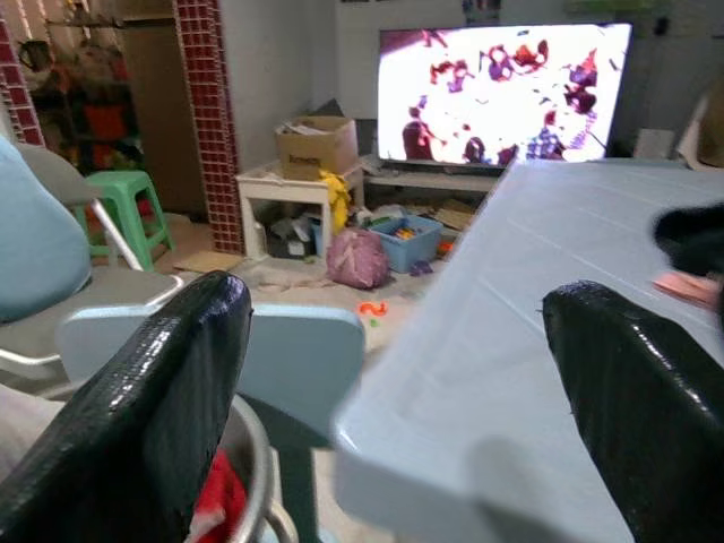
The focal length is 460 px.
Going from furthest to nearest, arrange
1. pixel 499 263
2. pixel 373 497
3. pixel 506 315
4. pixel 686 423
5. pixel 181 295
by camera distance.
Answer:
pixel 499 263 > pixel 506 315 > pixel 373 497 > pixel 181 295 > pixel 686 423

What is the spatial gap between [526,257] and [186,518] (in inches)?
15.65

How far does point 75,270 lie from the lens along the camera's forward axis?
102.0 centimetres

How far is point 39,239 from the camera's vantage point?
97.5 cm

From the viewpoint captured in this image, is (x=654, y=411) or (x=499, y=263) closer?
(x=654, y=411)

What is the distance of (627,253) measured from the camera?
1.397 feet

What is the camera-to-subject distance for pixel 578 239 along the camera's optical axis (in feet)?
1.51

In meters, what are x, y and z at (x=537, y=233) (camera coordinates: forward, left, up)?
(0.480, -0.185, 0.036)

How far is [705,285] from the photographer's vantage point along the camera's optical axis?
0.35 meters

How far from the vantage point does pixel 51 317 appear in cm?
93.2

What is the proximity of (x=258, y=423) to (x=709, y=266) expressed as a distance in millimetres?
419

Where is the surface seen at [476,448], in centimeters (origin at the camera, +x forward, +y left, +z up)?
(22.0, -5.5, -8.7)

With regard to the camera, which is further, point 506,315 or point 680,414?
point 506,315

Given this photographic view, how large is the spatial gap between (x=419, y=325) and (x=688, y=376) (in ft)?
0.81

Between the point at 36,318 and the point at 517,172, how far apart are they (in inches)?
38.39

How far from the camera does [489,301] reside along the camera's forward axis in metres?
0.35

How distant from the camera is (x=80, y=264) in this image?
1033mm

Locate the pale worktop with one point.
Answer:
[543, 284]
